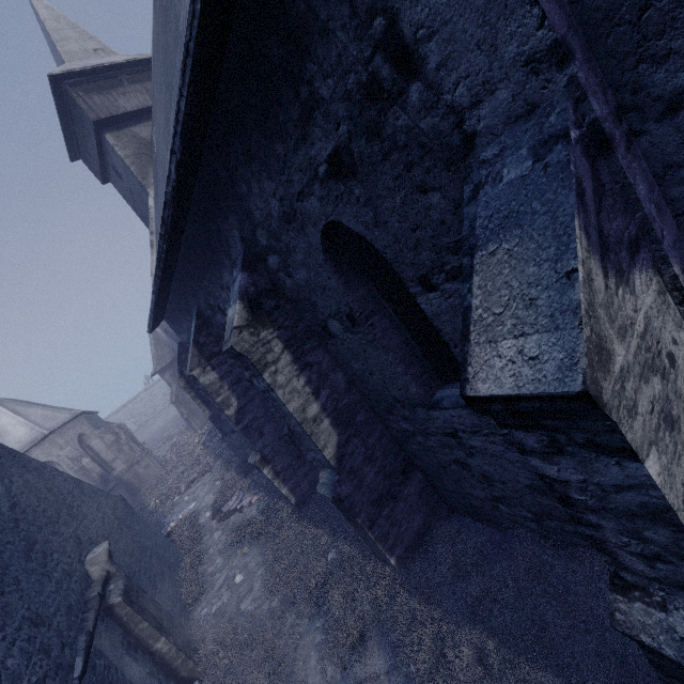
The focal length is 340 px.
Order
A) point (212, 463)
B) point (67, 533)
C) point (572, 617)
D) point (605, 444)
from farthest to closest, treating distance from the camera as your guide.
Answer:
point (212, 463)
point (67, 533)
point (572, 617)
point (605, 444)

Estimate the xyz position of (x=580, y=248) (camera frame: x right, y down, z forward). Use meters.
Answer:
(1.13, -0.44, 1.62)

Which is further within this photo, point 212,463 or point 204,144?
point 212,463

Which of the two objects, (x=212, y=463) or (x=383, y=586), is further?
(x=212, y=463)

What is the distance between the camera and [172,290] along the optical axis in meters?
9.49

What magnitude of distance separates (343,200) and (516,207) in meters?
1.85

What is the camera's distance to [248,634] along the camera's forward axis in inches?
270

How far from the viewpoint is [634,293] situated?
1.83 meters

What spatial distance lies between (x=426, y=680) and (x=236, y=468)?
1259 centimetres

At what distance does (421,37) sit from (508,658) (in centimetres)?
597

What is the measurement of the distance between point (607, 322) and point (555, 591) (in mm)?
4276

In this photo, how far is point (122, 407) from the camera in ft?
252

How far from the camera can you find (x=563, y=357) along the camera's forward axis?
1.54 meters

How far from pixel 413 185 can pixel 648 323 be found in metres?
1.85

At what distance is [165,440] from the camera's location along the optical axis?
4328 cm

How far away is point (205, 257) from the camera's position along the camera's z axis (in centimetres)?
652

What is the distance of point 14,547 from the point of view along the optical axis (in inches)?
223

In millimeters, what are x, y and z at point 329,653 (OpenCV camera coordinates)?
(-192, 4878, 5355)

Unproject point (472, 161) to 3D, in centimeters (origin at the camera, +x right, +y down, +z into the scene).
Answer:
(90, -124, 236)

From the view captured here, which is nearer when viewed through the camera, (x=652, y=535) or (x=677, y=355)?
(x=652, y=535)

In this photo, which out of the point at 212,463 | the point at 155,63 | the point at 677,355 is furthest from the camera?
the point at 212,463

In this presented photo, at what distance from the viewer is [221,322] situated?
838 centimetres

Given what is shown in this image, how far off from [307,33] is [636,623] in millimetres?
4611
